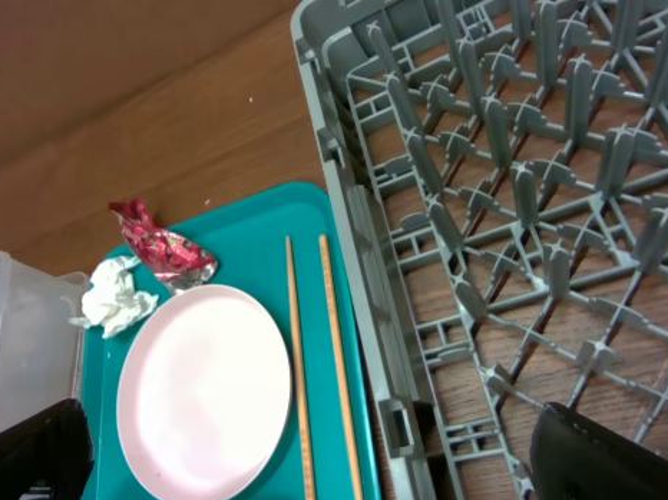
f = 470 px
Prompt: The plate at x=205, y=394: how far in front of the fingers, along the direction the hand points in m?
Response: 0.257 m

Prompt: Sideways move to line up with the plate at x=205, y=394, please. Answer in m.
Response: Left: 0.094 m

